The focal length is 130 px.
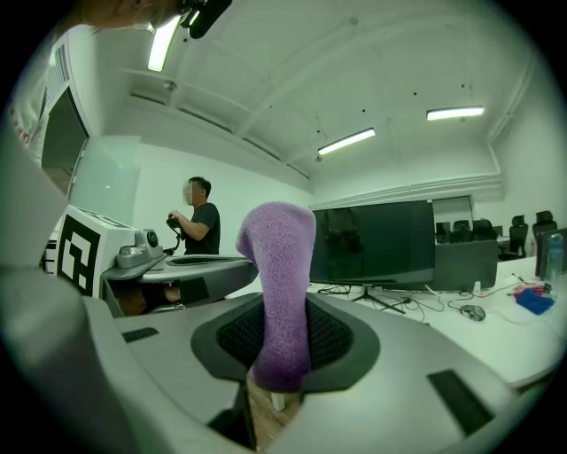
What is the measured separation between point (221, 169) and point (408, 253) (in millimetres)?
2915

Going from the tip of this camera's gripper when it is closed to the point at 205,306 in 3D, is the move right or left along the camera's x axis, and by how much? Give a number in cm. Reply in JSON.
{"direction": "left", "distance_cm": 4.0}

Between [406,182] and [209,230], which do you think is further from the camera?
[406,182]

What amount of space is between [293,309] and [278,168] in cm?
386.3

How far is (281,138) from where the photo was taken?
3023 mm

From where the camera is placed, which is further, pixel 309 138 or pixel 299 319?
pixel 309 138

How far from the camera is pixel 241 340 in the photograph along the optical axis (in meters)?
0.063

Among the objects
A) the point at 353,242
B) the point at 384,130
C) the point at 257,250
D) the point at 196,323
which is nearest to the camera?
the point at 196,323

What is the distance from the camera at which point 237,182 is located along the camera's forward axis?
102.66 inches

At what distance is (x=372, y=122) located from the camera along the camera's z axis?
216.3 centimetres

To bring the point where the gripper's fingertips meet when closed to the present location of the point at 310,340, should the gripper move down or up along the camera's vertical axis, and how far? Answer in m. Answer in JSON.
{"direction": "down", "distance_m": 0.032}

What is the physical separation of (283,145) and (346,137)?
1750 mm

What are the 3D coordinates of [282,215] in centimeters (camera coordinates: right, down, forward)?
(-0.3, -1.1, 11.2)

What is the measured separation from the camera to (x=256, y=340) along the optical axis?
0.078 metres

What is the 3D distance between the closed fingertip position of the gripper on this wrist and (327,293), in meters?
0.752

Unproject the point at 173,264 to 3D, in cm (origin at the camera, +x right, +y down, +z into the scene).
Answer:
(-10.8, 3.6, 10.4)

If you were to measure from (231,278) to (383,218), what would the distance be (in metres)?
0.621

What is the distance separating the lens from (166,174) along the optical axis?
1665mm

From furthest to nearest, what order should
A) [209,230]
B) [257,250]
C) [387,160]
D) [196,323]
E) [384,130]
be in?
[387,160] → [384,130] → [209,230] → [257,250] → [196,323]

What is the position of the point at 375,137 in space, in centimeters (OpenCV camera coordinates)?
(212.4, -213.5, 249.0)

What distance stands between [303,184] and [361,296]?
408.2 centimetres

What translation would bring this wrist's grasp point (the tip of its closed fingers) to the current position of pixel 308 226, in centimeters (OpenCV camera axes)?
(2.7, -5.4, 1.1)

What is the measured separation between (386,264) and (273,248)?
2.019 feet

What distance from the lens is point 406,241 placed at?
0.458 m

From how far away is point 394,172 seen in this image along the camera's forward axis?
8.380 ft

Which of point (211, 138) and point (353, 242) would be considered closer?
point (353, 242)

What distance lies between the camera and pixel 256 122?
2.511 meters
